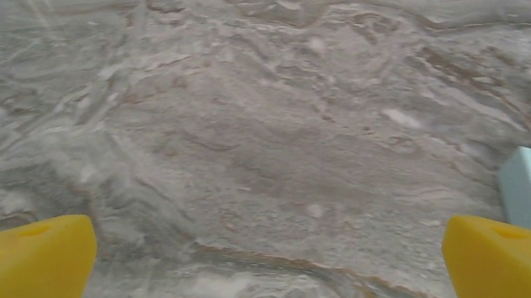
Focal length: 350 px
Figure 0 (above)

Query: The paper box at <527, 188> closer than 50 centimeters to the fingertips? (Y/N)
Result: Y.
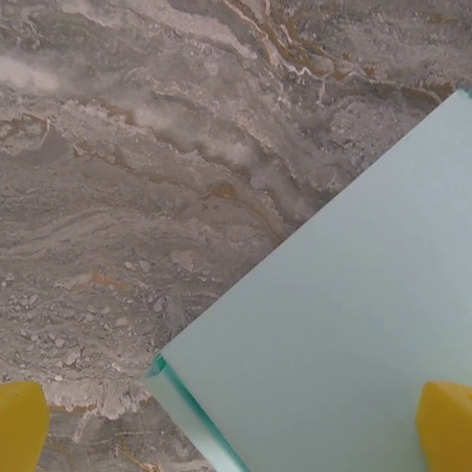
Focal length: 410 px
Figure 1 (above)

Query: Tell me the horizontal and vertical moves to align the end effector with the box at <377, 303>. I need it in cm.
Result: Right: 4.1 centimeters; up: 1.0 centimeters.
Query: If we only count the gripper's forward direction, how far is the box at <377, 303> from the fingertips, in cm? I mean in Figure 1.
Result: ~2.8 centimeters.
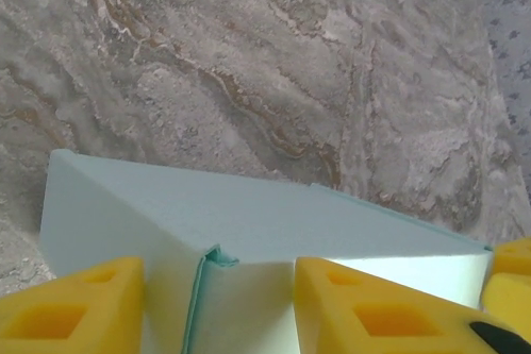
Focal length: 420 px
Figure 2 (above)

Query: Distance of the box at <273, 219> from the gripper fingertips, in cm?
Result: ~4.0 centimeters.
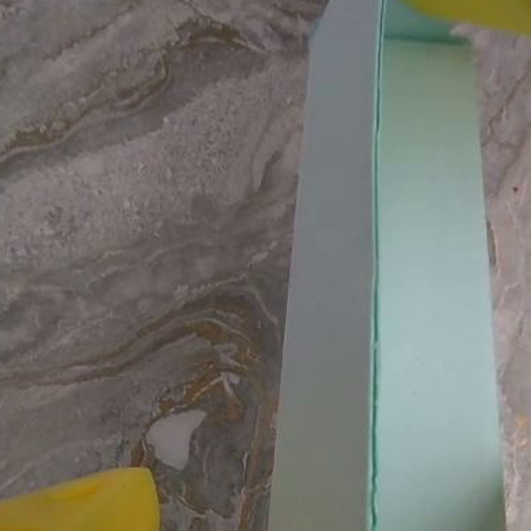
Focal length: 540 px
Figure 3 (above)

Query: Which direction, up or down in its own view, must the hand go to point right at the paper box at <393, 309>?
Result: Up.
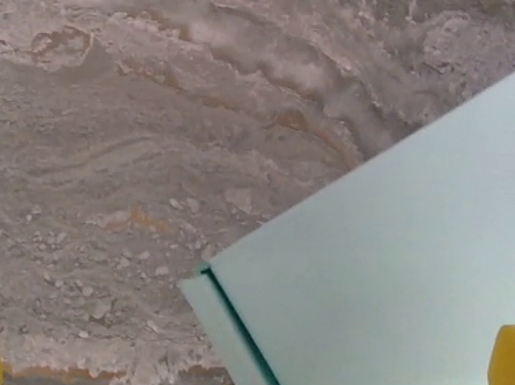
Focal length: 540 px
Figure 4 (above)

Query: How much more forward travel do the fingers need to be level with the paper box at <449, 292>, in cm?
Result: ~4.0 centimeters.
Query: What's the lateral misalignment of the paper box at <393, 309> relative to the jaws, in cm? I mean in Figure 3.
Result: Right: 0.8 centimeters.
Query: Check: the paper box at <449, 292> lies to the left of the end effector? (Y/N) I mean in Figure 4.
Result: N.
